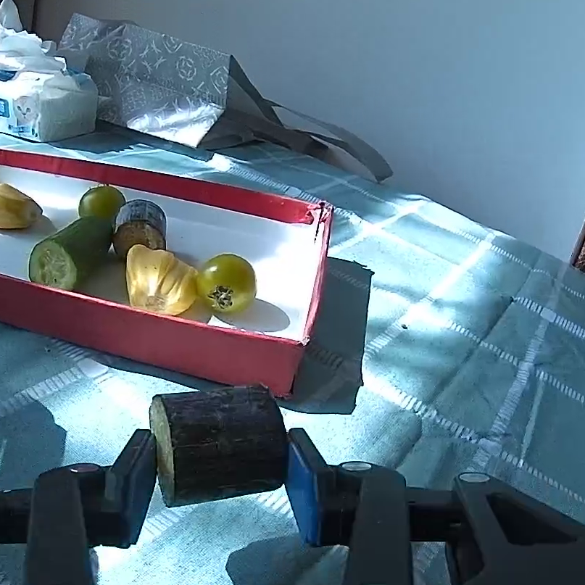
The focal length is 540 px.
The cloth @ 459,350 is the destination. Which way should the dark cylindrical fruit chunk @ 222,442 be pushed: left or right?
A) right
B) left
A
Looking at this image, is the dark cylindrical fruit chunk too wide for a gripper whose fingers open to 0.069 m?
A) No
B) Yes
A
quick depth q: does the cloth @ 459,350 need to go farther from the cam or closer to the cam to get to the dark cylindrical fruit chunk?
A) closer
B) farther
A
